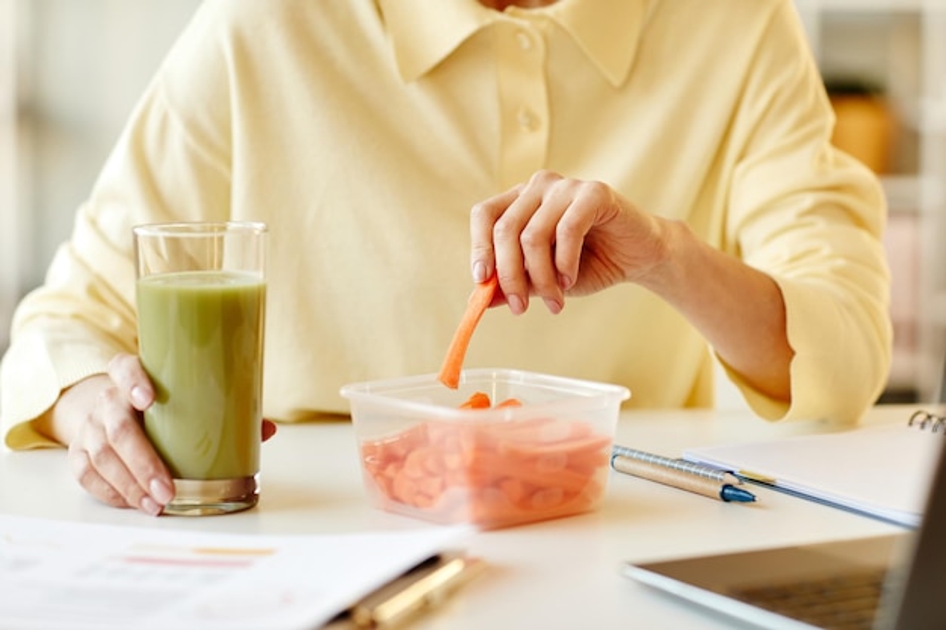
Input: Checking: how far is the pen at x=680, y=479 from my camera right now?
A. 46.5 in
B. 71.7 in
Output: A
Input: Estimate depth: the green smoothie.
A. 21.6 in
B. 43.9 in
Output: B
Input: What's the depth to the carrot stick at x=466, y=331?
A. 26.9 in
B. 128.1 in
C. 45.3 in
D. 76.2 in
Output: C
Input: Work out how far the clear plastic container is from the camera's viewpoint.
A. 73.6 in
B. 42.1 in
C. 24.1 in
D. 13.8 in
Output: B
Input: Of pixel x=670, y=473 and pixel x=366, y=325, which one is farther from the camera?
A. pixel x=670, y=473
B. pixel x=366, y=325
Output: B
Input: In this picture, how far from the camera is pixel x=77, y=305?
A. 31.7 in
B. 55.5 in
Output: B
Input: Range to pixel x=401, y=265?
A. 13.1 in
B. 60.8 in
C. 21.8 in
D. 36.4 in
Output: B
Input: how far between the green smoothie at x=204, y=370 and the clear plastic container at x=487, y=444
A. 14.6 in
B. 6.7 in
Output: B
